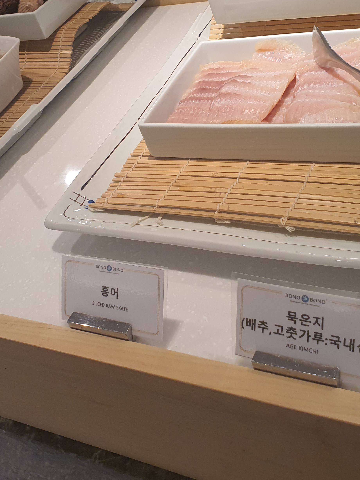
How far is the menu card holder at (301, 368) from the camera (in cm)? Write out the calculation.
Edge pixels: (252, 358), (340, 378)
Real span ≈ 5.6 cm
Span in the image = sqrt((340 - 252)^2 + (378 - 358)^2) = 90 px
Focal length ≈ 590 px
Depth = focal length * real span / span in the image = 590 * 5.6 / 90 = 36.7 cm
